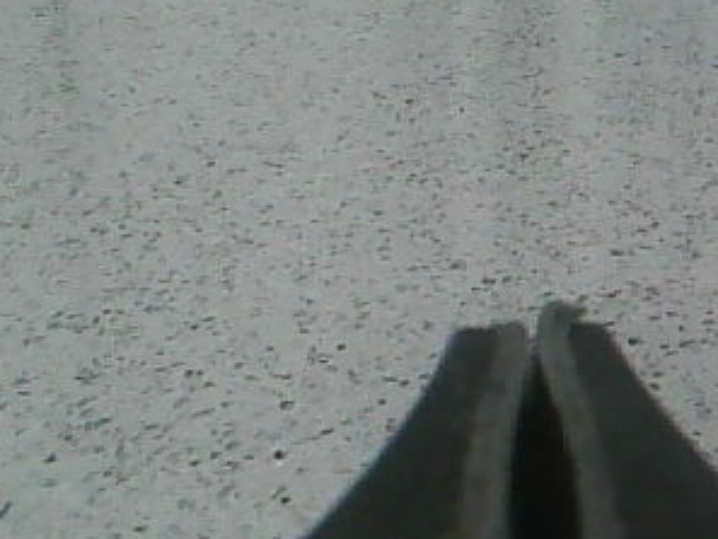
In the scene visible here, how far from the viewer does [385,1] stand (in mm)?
428

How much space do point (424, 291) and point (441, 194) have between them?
0.04m

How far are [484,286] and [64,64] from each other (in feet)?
0.63

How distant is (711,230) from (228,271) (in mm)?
114

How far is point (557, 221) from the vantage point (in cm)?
28.8

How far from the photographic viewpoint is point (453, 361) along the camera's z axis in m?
0.11

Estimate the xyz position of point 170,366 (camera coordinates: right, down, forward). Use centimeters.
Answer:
(-3.8, 1.9, 25.4)

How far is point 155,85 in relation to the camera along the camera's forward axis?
376mm

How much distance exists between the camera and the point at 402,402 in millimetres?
237

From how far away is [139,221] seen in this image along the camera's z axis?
0.999 ft

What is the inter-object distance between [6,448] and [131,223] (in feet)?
0.27

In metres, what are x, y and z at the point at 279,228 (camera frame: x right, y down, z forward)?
(-0.019, -0.010, 0.297)

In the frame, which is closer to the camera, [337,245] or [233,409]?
[233,409]

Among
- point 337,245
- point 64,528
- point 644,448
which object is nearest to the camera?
point 644,448

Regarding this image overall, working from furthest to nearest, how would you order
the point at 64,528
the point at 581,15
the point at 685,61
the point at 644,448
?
the point at 581,15 > the point at 685,61 > the point at 64,528 > the point at 644,448

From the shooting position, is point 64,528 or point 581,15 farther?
point 581,15

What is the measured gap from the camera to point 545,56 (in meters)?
0.37

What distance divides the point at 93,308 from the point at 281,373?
0.05 m

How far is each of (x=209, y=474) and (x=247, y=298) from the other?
5.5cm

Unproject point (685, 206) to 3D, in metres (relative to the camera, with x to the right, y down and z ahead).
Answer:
(0.081, -0.015, 0.289)

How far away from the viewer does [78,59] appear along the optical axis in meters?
0.40

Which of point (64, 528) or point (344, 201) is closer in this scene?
point (64, 528)

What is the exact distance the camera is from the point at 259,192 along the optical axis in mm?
313
